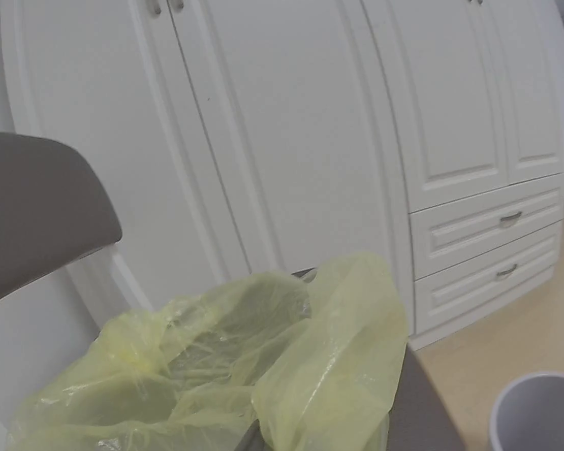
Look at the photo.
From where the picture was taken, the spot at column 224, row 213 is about 537 mm away.
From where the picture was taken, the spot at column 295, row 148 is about 542 mm away.
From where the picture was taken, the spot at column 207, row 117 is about 501 mm away.
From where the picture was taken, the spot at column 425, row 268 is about 648 mm away.
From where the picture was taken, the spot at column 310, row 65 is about 518 mm away.
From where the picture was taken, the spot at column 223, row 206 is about 534 mm away.
